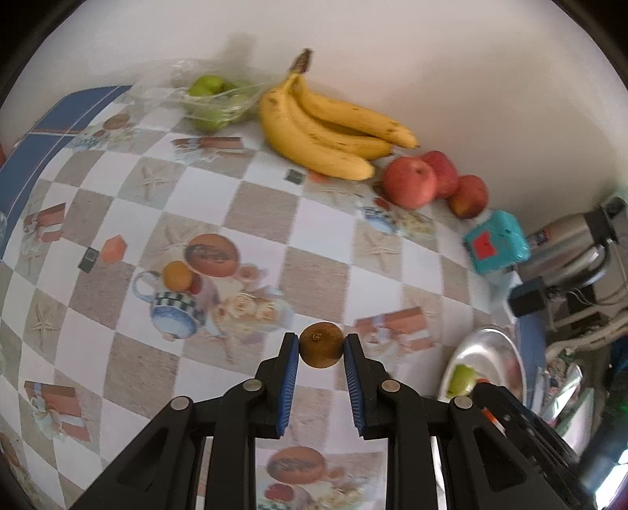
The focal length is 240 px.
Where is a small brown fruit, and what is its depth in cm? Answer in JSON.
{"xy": [321, 340], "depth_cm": 12.3}
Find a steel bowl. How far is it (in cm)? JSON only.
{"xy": [487, 349], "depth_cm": 27.3}
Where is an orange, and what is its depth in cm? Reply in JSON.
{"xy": [177, 275], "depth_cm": 16.9}
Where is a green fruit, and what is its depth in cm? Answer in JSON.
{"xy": [210, 84], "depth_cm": 24.7}
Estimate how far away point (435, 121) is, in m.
0.309
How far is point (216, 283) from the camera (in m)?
0.197
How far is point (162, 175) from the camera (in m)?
0.208
